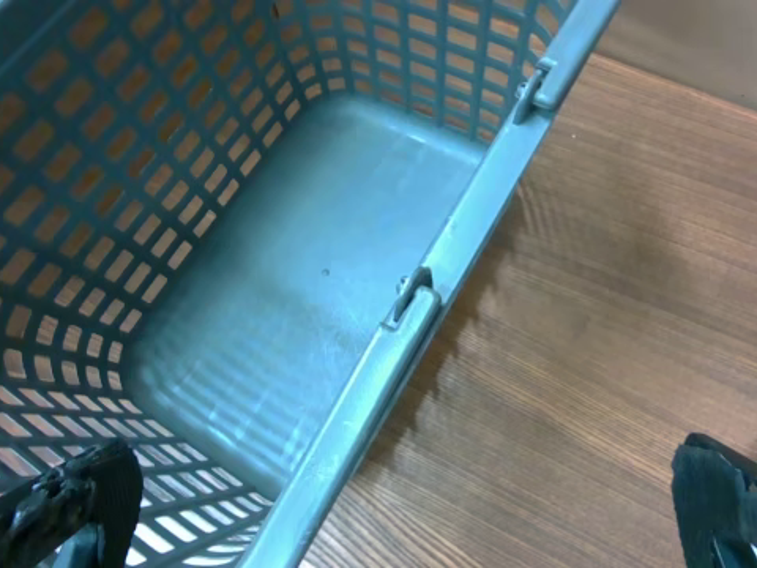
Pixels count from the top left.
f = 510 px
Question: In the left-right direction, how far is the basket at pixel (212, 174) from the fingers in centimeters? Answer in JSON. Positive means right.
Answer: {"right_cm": -17.4}

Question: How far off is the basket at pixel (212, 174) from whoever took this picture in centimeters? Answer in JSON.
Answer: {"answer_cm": 45.0}

